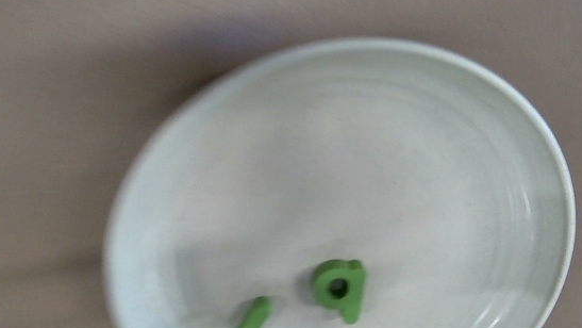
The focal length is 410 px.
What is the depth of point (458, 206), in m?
0.19
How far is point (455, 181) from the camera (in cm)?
18.1
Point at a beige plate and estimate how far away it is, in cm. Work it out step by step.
Position in the image: (451, 159)
Edge pixels: (107, 294), (572, 184)
Size in the image = sqrt((572 - 107)**2 + (294 - 184)**2) = 478 px
Real size ~ 19.1 cm
Depth = focal length * real size / size in the image = 410 * 19.1 / 478 = 16.4 cm
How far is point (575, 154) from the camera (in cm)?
18.4
